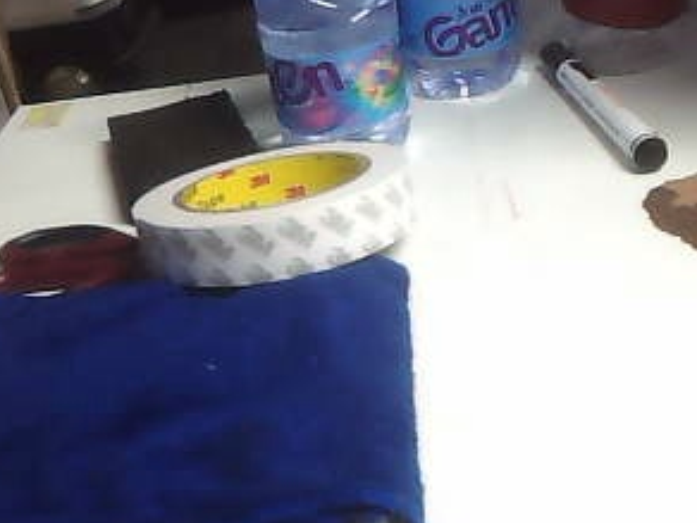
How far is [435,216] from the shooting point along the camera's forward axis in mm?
480

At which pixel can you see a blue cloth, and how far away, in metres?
(72, 497), 0.327 metres

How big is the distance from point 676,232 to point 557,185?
0.069 meters

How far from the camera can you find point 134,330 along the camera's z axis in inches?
15.83

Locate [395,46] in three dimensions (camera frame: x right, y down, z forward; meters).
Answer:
(0.023, -0.104, 0.523)

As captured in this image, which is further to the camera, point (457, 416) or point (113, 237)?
point (113, 237)

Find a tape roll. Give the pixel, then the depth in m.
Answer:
(273, 208), 0.416 m

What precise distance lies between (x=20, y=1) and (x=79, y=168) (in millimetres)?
2367

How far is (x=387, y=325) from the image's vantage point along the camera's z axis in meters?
0.383

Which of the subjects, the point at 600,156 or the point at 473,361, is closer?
the point at 473,361

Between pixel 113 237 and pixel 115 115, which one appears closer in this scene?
pixel 113 237

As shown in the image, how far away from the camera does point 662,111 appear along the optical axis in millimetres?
529

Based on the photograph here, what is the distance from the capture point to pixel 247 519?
1.014 feet

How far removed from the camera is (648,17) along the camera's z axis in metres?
0.569

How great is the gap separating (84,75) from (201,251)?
2597 millimetres

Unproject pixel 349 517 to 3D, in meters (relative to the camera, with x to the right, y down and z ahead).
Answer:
(0.000, 0.072, 0.305)

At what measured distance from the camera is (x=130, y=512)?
1.044 feet

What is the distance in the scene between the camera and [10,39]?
9.247ft

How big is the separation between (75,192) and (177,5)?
3090 mm
